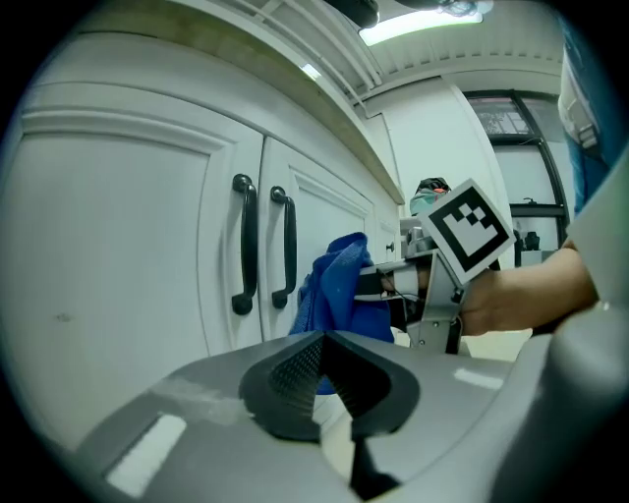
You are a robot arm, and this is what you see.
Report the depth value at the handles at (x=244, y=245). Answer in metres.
0.099 metres
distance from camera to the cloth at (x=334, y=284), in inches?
5.6 inches
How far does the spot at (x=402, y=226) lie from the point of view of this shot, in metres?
0.855 metres
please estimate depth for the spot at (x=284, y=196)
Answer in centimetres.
13.2 centimetres
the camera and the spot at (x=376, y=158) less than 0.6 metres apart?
yep
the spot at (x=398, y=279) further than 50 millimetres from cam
yep
